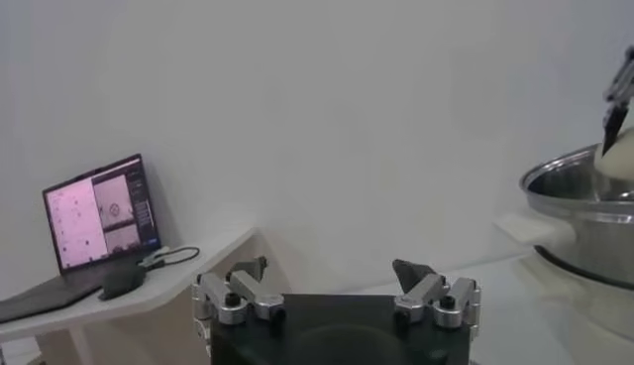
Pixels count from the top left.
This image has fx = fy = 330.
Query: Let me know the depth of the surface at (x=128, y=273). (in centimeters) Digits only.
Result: 55.9
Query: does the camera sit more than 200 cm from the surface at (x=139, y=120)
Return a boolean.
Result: false
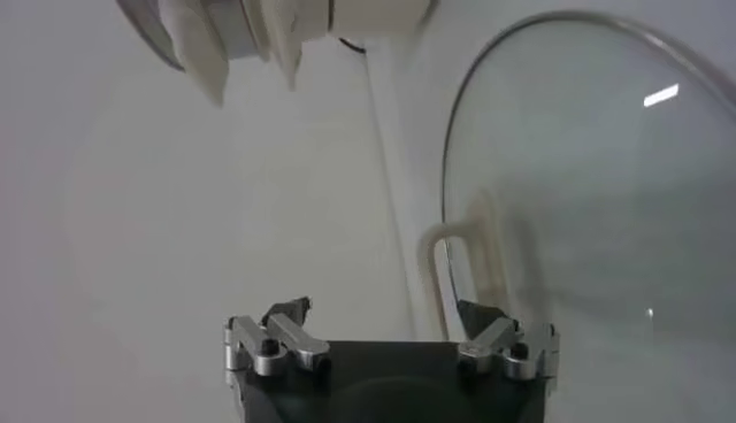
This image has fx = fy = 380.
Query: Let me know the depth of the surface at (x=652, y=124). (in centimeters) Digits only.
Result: 15.2
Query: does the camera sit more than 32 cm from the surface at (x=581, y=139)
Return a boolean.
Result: false
